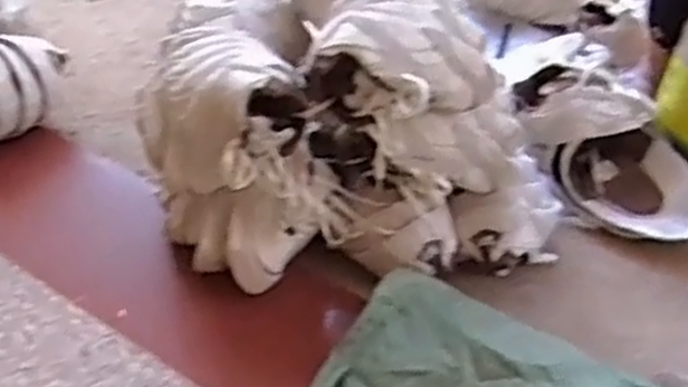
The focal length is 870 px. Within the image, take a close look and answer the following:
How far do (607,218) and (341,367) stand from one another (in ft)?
1.790

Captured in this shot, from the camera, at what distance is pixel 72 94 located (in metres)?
1.424

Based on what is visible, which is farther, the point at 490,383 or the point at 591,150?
the point at 591,150

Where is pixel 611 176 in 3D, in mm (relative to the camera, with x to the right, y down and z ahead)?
(419, -27, 1370)

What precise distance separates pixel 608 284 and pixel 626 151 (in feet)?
0.735

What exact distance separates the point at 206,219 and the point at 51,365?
25.4cm

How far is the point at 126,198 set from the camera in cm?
131.6

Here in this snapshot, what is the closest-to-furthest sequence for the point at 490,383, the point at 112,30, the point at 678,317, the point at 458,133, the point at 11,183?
1. the point at 490,383
2. the point at 458,133
3. the point at 678,317
4. the point at 11,183
5. the point at 112,30

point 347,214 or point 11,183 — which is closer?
point 347,214

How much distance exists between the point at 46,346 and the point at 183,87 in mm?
360

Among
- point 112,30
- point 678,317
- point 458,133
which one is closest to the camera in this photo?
point 458,133

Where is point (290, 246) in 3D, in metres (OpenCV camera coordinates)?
(-0.067, 0.067, 1.106)

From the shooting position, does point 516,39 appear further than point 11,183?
Yes

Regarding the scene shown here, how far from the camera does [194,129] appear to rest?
1.014 metres

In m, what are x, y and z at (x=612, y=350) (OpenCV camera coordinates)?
(0.372, 0.217, 1.219)

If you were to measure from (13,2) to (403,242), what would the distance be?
96.5 cm

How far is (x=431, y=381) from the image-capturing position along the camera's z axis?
986 millimetres

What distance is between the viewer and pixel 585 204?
1.350 m

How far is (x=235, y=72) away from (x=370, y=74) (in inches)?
6.17

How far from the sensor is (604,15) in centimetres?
172.3

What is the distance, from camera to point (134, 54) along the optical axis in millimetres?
1664

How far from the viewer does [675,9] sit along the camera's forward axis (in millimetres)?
1356

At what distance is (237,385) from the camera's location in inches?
45.51
